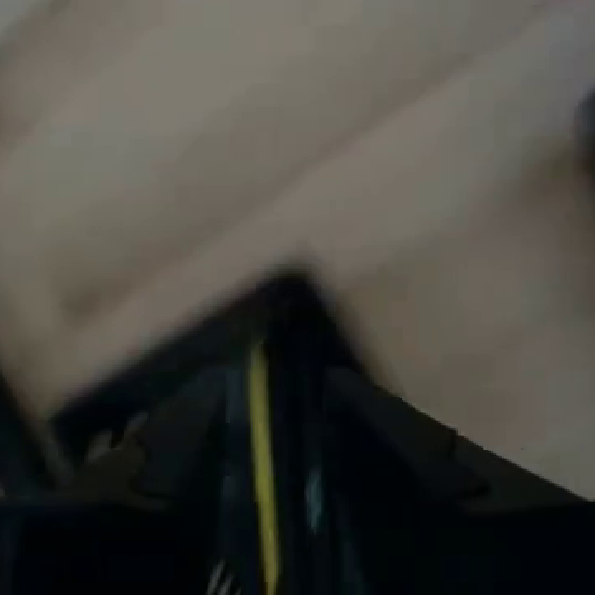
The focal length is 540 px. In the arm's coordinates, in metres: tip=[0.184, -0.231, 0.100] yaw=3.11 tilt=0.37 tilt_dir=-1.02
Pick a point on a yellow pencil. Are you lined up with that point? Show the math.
Yellow pencil: at (260, 447)
Going straight down, the gripper lands at: (316, 336)
Offset right in the image ~ -0.024 m
Offset up in the image ~ -0.048 m
Image right, in the arm's axes = (cos(yaw), sin(yaw)) = (cos(3.11), sin(3.11)) = (-1.000, 0.032)
Image up, in the arm's axes = (-sin(yaw), cos(yaw)) = (-0.032, -1.000)
Move = offset right * image right + offset up * image up = -0.024 * (-1.000, 0.032) + (-0.048) * (-0.032, -1.000) = (0.026, 0.047) m
New position = tip + move = (0.184, -0.231) + (0.026, 0.047) = (0.210, -0.184) m
Distance to move = sqrt(0.026**2 + 0.047**2) = 0.054 m
Lined up (within 0.02 m)? 0.054 >= 0.02, so no
